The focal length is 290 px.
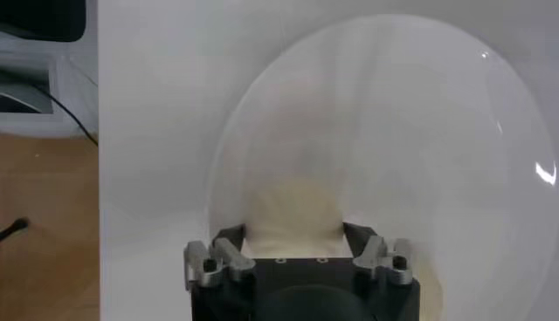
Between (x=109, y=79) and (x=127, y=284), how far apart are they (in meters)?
0.163

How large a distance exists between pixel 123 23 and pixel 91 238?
91.2cm

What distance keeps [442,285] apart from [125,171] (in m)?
0.298

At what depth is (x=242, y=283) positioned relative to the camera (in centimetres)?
15.0

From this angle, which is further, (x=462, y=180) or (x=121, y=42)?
(x=462, y=180)

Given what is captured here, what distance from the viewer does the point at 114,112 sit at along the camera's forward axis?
0.223m

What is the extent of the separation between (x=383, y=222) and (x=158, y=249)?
0.193 m

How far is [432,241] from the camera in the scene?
0.264m

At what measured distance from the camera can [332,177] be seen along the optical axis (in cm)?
24.7

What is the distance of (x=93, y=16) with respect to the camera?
0.671 metres

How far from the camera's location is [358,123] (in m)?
0.247

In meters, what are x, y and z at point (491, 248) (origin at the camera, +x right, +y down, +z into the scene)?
(0.201, 0.079, 0.272)

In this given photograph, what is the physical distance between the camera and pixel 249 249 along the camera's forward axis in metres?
0.246

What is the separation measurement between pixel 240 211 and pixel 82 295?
99.4cm

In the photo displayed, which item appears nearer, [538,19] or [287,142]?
[287,142]

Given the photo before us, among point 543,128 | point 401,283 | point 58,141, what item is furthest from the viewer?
point 58,141

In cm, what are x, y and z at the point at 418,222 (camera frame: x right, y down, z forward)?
(12.5, 5.2, 26.1)

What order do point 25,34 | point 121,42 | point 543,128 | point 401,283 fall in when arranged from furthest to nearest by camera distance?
1. point 25,34
2. point 543,128
3. point 121,42
4. point 401,283

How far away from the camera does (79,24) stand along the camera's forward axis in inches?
26.10

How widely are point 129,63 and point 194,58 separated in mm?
50

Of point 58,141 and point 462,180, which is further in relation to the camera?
point 58,141

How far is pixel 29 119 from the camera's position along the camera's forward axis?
0.680m

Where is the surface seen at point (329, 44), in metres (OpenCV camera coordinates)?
(0.038, -0.097, 0.229)
